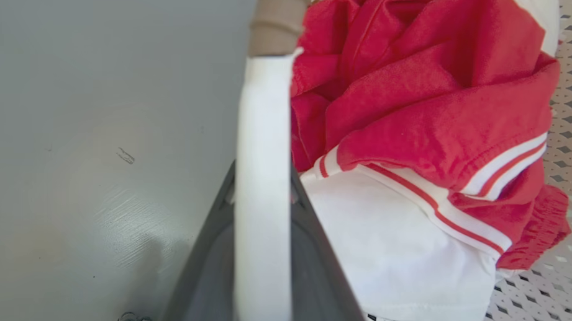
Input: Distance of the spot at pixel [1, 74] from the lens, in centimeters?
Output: 16 cm
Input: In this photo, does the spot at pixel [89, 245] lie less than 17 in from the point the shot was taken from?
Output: yes
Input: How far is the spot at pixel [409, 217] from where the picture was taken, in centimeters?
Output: 17 cm
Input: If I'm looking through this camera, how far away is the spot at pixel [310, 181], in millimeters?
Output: 165 mm
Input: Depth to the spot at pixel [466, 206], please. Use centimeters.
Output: 17 cm
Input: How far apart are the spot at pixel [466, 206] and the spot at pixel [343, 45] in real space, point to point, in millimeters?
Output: 105 mm
